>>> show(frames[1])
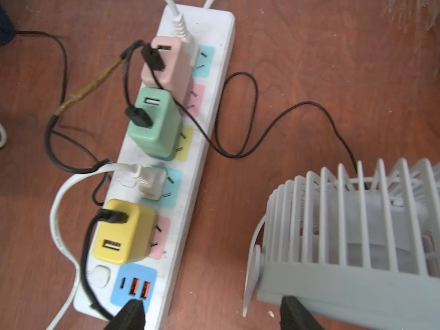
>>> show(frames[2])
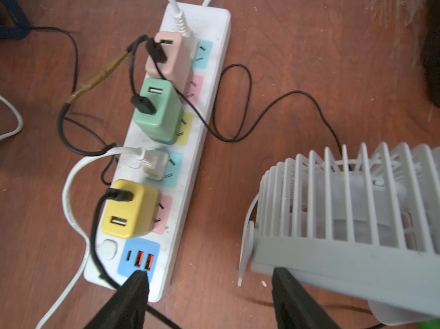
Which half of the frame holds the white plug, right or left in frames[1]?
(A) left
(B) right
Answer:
A
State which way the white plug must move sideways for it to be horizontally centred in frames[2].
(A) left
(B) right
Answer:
B
